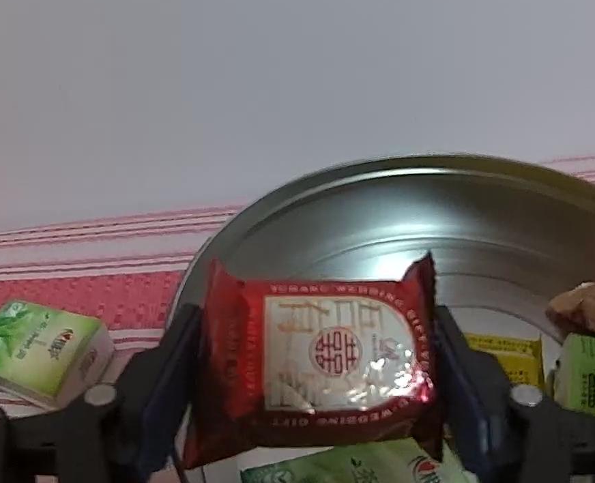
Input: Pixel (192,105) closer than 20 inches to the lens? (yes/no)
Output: Yes
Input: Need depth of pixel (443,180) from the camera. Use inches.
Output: 9.6 inches
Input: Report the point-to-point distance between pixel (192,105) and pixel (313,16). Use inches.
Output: 4.5 inches
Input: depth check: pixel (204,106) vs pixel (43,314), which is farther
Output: Pixel (204,106)
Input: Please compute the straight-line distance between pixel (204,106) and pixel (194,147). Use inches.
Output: 1.4 inches
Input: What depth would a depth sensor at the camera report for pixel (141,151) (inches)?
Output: 12.5 inches
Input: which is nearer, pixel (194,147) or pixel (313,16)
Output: Pixel (313,16)
